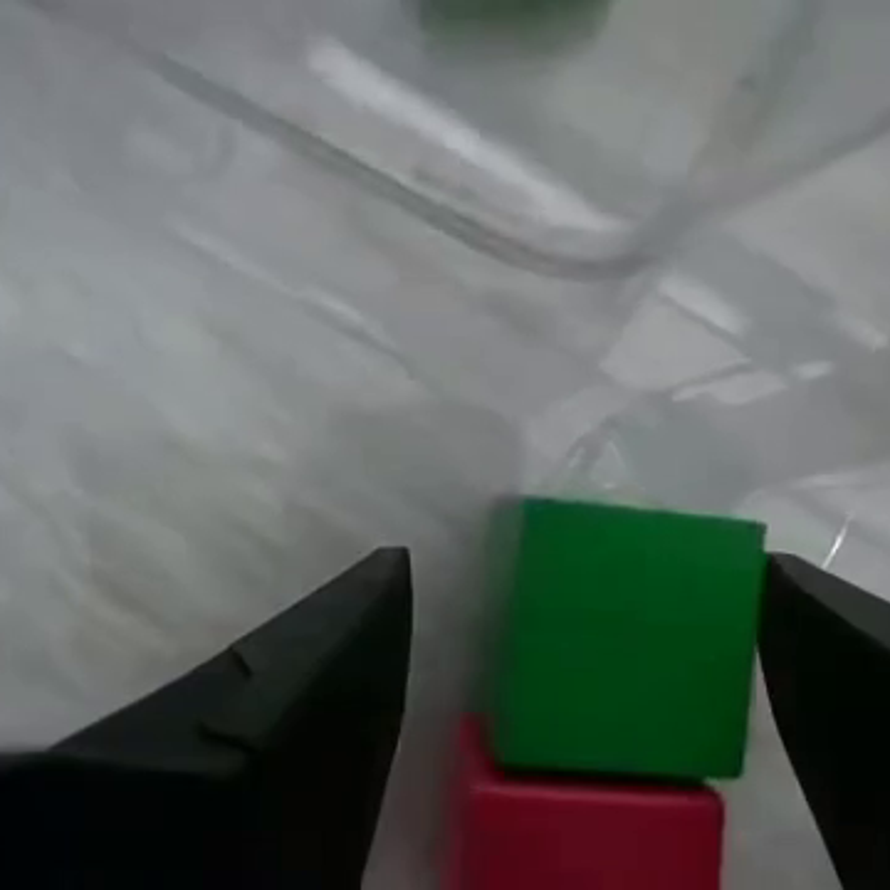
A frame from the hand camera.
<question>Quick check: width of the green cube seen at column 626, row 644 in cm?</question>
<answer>3.0cm</answer>
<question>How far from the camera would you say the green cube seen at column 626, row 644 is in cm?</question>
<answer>9.4cm</answer>
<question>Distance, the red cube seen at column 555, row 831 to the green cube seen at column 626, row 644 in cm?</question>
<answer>2.2cm</answer>
